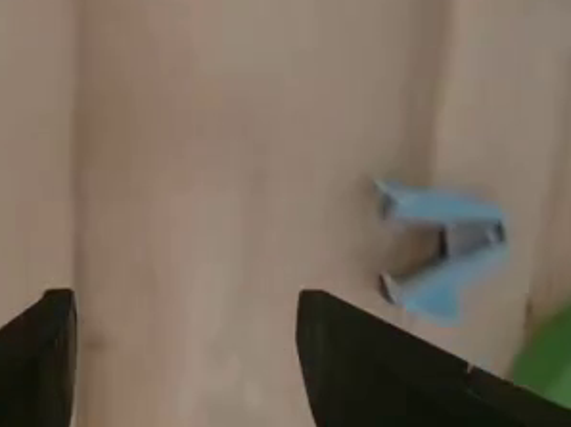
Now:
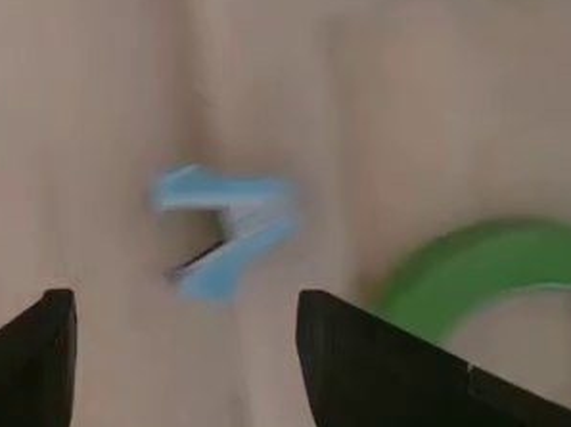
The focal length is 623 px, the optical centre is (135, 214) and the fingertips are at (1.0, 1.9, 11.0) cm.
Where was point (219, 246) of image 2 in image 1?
[433, 263]
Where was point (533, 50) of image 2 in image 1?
out of view
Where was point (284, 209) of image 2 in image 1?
[496, 234]
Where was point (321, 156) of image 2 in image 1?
[531, 185]
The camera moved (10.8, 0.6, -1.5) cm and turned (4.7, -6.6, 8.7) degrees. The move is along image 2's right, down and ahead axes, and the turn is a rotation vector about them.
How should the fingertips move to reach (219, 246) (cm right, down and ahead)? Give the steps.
Match in image 1: (433, 263)
Lens distortion: small
With the camera's turn undone = (433, 263) rotated by (-4.7, 6.6, -8.7) degrees = (538, 265)
Disparity in x = 538 - 219 = 319 px
Pixels from centre = 538 - 135 = 403 px
Depth = (focal length × move right - pixels from centre × move ahead) / disparity = (623 × 10.8 - 403 × (-1.5)) / 319 = (6728.4 - (-604.5)) / 319 = 7332.9 / 319 = 23.0 cm
Right of the camera = (x - centre x) × depth / focal length = (219 - 135) × 23.0 / 623 = 3.1 cm
Down from the camera = (y - centre y) × depth / focal length = (246 - 214) × 23.0 / 623 = 1.2 cm
Offset = (right, down, depth) - fingertips = (3.1, 1.2, 23.0) - (1.0, 1.9, 11.0) = (2.1, -0.7, 12.0) cm
Between the fingers? no
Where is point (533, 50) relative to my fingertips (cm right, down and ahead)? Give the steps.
Match in image 1: out of view, so can't triangulate
Estimated depth ≈ 22.4 cm
Right of the camera ≈ 14.5 cm
Down from the camera ≈ -6.0 cm
Offset = (right, down, depth) - fingertips = (14.5, -6.0, 22.4) - (1.0, 1.9, 11.0) = (13.5, -7.9, 11.4) cm
Between the fingers? no
